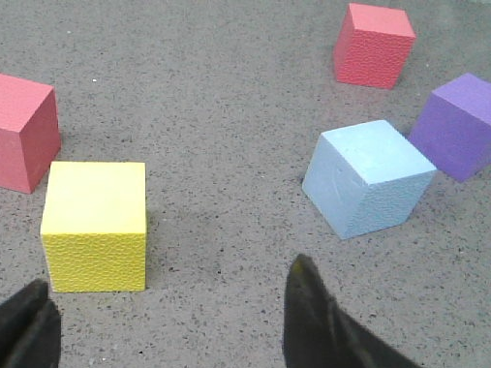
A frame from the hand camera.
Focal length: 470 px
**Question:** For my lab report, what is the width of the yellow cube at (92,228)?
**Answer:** Something like 2.3 in.

